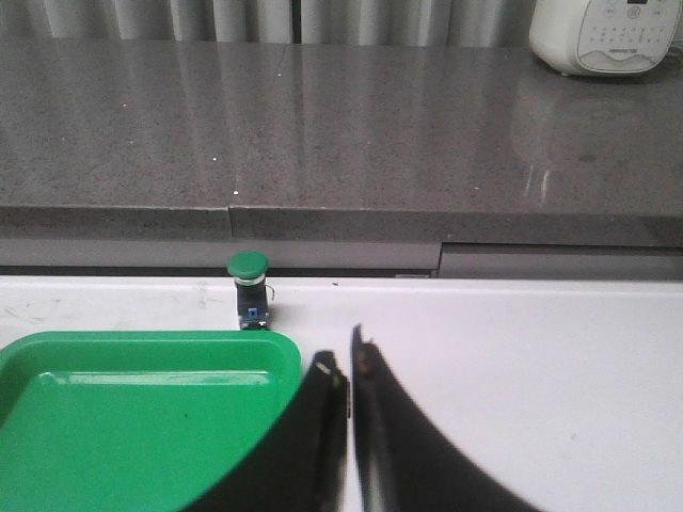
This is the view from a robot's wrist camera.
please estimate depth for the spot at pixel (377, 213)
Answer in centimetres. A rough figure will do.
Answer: ~54 centimetres
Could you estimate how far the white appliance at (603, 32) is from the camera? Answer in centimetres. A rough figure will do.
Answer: ~82 centimetres
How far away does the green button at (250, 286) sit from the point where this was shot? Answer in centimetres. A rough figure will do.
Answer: ~49 centimetres
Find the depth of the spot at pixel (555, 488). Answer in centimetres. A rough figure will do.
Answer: ~39 centimetres
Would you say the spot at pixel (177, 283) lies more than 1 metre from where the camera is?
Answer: No
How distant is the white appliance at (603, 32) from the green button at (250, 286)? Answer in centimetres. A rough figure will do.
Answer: ~70 centimetres
